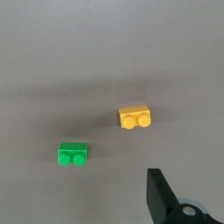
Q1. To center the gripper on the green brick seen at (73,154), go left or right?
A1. left

